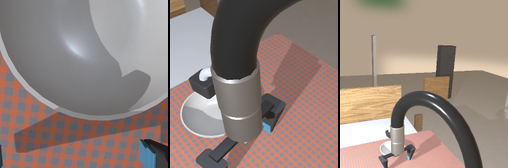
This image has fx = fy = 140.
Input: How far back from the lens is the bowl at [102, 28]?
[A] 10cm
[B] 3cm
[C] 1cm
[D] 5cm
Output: [A] 10cm
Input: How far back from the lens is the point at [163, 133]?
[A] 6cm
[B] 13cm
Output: [B] 13cm
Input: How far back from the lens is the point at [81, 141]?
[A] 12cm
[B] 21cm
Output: [A] 12cm
